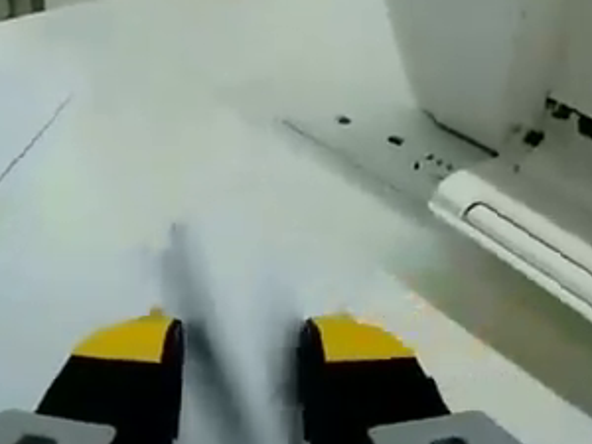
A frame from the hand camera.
Say which is more distant from the camera: the spot at column 192, row 162 or the spot at column 271, row 79. Use a full sentence. Ranking the spot at column 192, row 162 and the spot at column 271, row 79 by depth, the farther comes out as the spot at column 271, row 79.
how far away is the spot at column 271, row 79 from the spot at column 500, row 117
Use a full sentence. Taking depth into account, the spot at column 500, row 117 and the spot at column 271, row 79 are 6.5 inches apart.
Compare the depth of the spot at column 18, row 379 and the spot at column 500, row 117. Which is farther? Use a full sentence. Given the spot at column 18, row 379 and the spot at column 500, row 117, the farther one from the lens is the spot at column 500, row 117.
The spot at column 561, row 18 is how far from the camera? Use a full sentence. Along the camera's viewing axis, the spot at column 561, row 18 is 5.4 inches out.
How much extra distance from the camera does the spot at column 261, row 218 have compared with the spot at column 474, row 220? Use a full sentence. Compared with the spot at column 474, row 220, the spot at column 261, row 218 is farther from the lens by 1.5 inches.
How far do you reckon the spot at column 474, row 220 is from the spot at column 261, row 218? Use a full sentence. As the crow flies, the spot at column 474, row 220 to the spot at column 261, row 218 is 3.4 inches.
